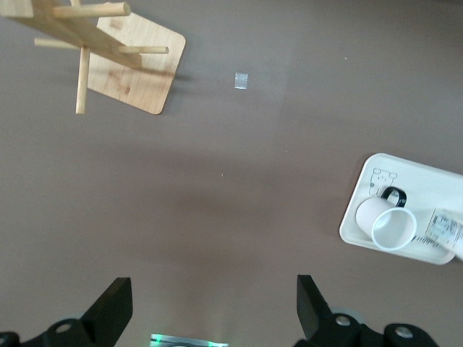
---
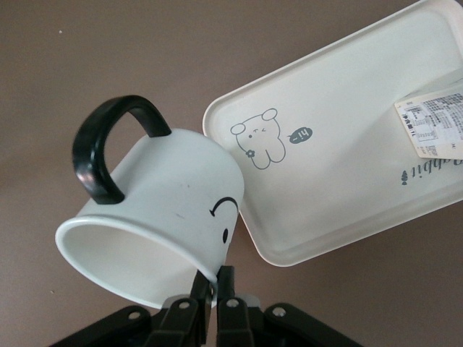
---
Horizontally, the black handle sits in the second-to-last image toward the right.
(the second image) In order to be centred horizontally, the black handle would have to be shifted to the right.
